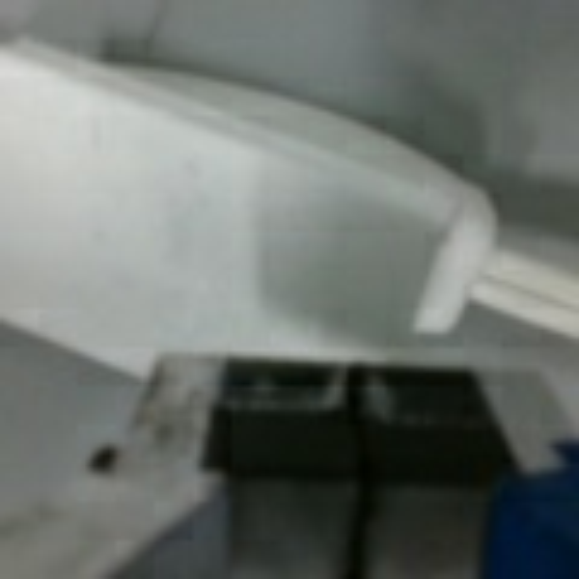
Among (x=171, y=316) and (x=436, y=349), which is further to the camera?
(x=436, y=349)

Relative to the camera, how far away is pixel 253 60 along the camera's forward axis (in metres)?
0.082

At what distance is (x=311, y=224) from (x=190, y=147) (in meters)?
0.013

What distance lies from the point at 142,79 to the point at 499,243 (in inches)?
1.79

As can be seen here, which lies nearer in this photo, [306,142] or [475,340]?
[306,142]

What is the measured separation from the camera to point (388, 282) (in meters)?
0.070

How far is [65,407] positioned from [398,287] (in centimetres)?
6.9

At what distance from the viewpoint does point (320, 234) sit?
6.7 centimetres

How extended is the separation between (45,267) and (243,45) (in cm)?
3.3

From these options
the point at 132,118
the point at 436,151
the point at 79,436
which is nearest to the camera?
the point at 132,118

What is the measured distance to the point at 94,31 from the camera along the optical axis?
82 mm

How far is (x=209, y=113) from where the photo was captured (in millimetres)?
66

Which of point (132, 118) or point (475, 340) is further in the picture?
point (475, 340)

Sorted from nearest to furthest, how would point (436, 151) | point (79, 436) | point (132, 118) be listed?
point (132, 118), point (436, 151), point (79, 436)

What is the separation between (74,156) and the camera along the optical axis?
65mm

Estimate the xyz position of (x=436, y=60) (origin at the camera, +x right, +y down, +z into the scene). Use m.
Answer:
(0.014, -0.028, 0.081)

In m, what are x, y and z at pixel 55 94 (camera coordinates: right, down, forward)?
(-0.022, -0.019, 0.063)

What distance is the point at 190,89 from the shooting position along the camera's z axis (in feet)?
0.248

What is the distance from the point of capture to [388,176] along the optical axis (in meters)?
0.065

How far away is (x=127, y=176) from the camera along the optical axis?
0.215 ft

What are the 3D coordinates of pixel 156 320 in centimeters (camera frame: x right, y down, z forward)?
(-1.6, 0.1, 7.4)

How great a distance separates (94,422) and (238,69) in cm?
6.3
